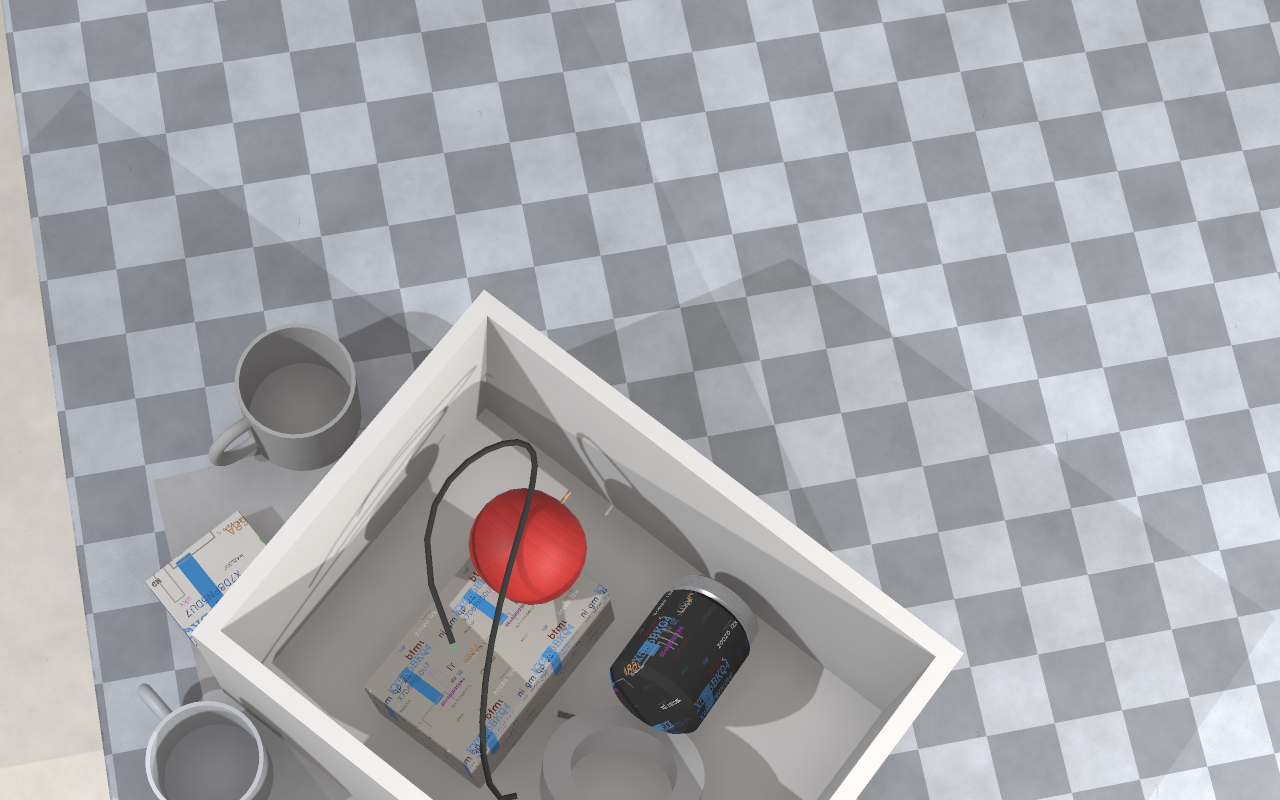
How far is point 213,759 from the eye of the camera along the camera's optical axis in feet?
5.72

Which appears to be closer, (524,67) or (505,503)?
(505,503)

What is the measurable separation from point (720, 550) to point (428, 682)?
226 millimetres

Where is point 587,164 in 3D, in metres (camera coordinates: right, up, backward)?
(-0.041, 0.185, -1.901)

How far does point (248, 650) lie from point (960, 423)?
57.1cm

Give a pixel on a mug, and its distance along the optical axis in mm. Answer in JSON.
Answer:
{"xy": [205, 752], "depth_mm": 1746}

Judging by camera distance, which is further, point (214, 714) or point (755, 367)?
point (755, 367)

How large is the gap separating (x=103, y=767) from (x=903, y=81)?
1.26 meters

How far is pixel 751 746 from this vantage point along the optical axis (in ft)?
5.82

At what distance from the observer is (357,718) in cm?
176.1

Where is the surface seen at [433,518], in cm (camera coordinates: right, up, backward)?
(-14.0, -8.0, -164.2)

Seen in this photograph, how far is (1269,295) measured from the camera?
190.7cm

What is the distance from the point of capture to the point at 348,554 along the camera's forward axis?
1.75 metres

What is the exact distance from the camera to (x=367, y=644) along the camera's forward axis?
5.831 feet

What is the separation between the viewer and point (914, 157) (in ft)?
6.30

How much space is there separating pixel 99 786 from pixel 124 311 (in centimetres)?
96.3

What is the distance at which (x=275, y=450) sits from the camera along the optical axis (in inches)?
69.73

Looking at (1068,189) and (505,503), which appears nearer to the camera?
(505,503)
